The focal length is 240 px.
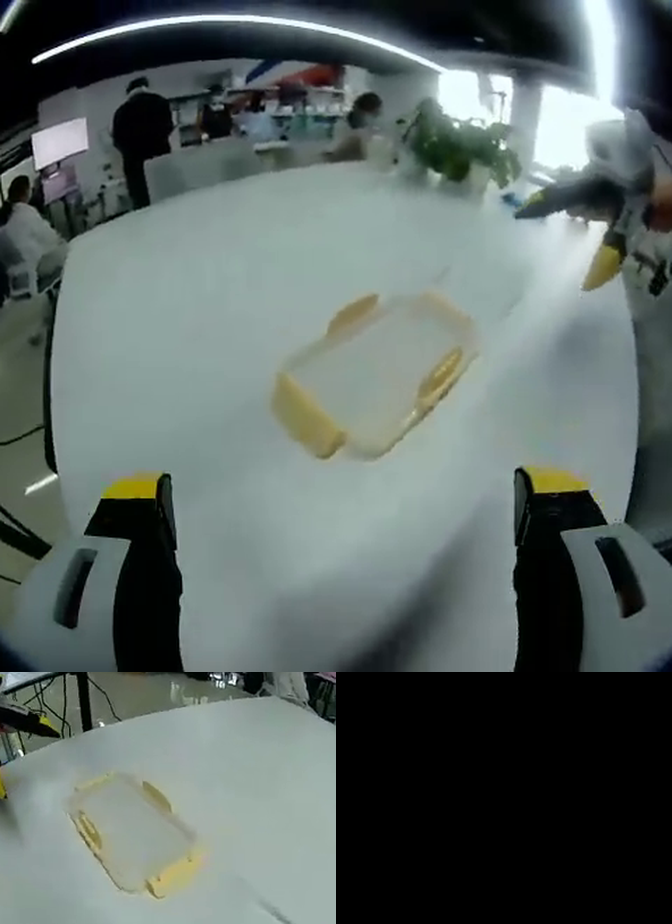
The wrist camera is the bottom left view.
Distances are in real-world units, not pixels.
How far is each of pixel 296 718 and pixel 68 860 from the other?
84.7 centimetres

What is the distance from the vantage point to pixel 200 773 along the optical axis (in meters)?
0.401

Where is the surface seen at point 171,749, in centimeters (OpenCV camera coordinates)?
(0.7, -9.4, 45.9)

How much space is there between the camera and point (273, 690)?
1.963 meters

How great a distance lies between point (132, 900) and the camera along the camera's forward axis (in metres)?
0.223

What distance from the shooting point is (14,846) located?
26.0cm

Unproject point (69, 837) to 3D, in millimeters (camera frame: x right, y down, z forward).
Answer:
(-124, 48, 280)

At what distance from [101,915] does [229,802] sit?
23.6 centimetres

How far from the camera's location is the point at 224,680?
4.296 meters

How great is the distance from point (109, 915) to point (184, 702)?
3.120 meters

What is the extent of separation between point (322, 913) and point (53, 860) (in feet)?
1.054

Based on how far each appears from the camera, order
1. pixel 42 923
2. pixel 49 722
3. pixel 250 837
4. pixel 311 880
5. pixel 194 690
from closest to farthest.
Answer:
pixel 42 923 < pixel 311 880 < pixel 250 837 < pixel 49 722 < pixel 194 690

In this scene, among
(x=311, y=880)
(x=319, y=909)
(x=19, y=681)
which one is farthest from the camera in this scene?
(x=19, y=681)

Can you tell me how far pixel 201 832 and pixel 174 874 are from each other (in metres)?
0.074

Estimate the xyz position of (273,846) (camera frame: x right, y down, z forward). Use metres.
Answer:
(0.137, 0.062, 0.286)

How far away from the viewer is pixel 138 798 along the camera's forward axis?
0.341 meters

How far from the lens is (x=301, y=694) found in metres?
1.847

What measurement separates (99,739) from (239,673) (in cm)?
474.4

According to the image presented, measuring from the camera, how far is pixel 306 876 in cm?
24.9

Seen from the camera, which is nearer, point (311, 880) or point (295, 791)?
point (311, 880)

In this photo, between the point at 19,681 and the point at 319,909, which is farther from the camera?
the point at 19,681

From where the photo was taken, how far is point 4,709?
27.5 centimetres

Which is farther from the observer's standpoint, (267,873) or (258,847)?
(258,847)
